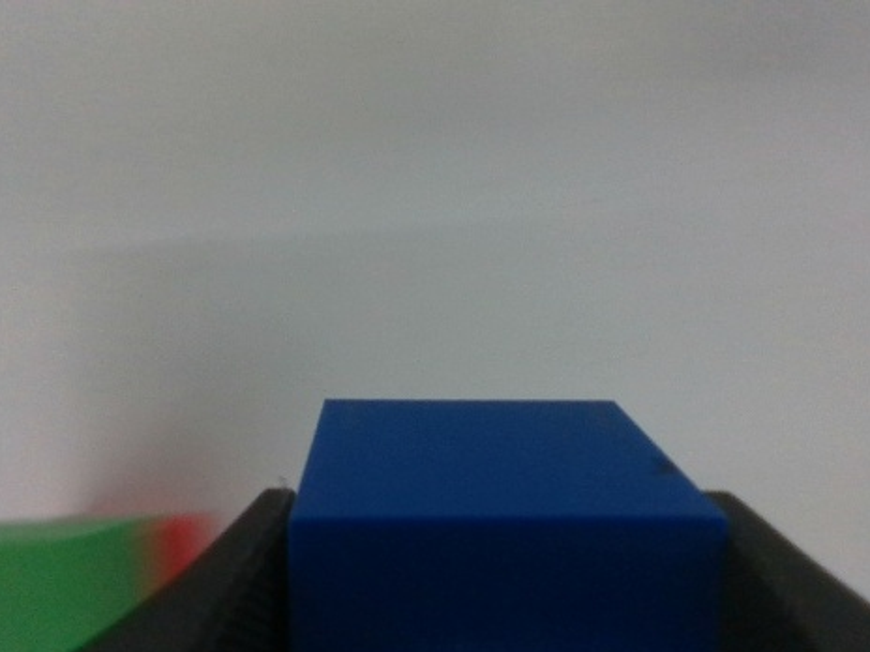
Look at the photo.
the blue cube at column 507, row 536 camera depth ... 0.10 metres
